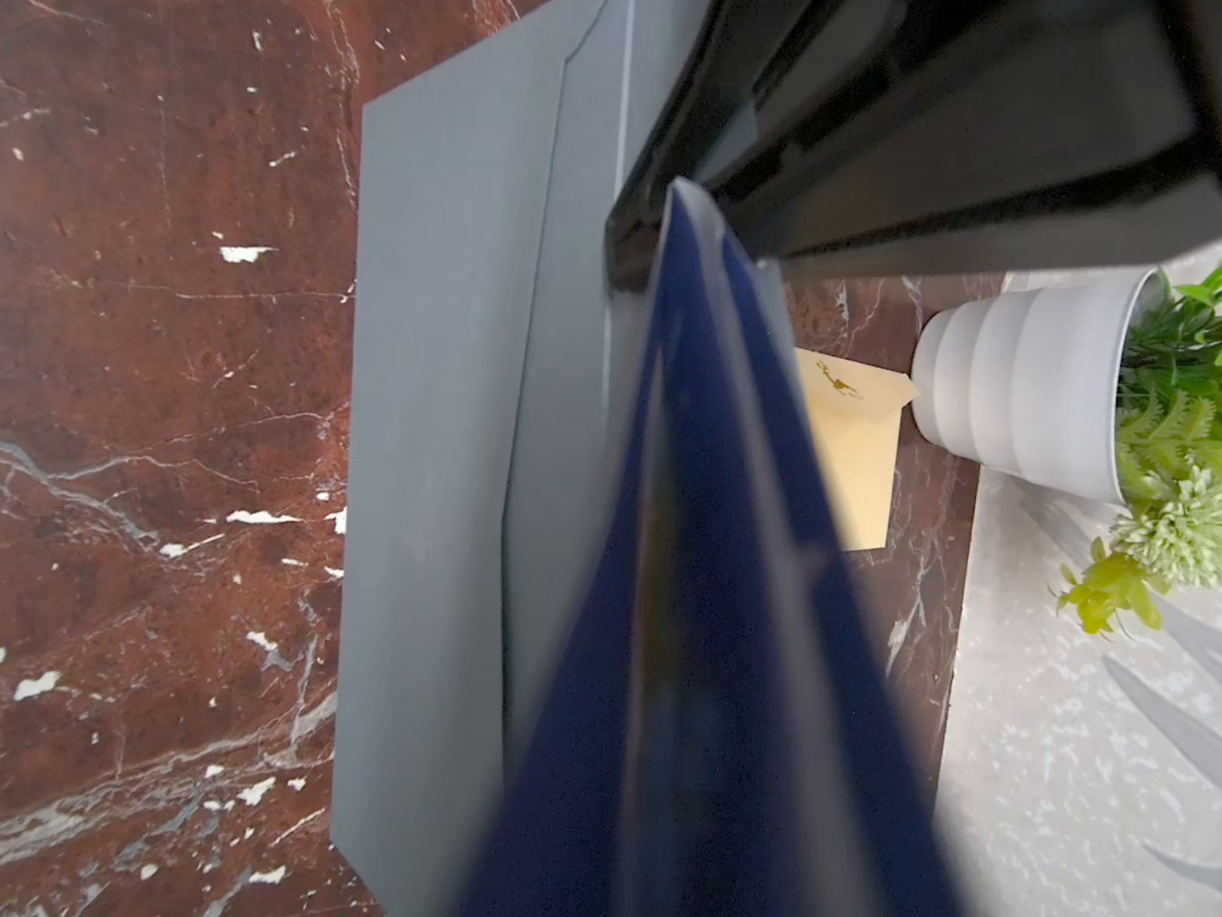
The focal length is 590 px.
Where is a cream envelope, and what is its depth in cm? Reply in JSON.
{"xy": [852, 395], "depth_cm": 36.4}
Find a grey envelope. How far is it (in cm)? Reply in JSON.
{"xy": [500, 145], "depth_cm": 13.3}
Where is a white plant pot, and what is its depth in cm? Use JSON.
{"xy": [1016, 358], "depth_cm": 34.3}
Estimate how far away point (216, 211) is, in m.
0.17
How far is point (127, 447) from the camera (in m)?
0.16
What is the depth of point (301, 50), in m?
0.18
